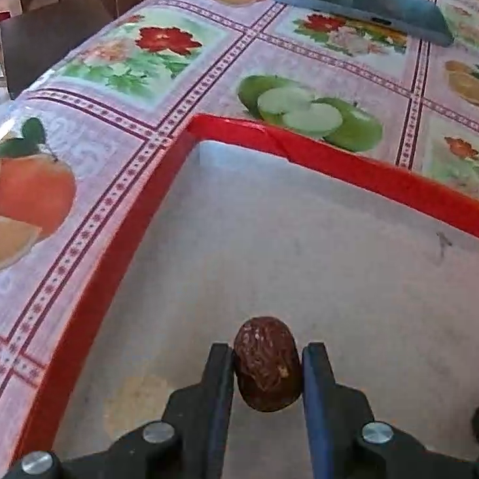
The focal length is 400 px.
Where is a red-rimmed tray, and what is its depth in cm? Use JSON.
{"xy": [408, 184], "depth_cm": 16.5}
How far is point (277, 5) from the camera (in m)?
0.28
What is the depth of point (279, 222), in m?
0.17
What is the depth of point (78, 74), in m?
0.20
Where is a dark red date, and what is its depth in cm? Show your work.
Location: (267, 372)
Opposite edges: (259, 317), (276, 411)
Size in pixels = sqrt((276 - 259)^2 + (411 - 317)^2) = 96 px
Real size ≈ 2.9 cm
Depth = focal length * real size / size in pixels = 400 * 2.9 / 96 = 12.1 cm
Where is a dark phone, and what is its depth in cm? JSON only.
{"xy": [358, 1], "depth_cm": 28.5}
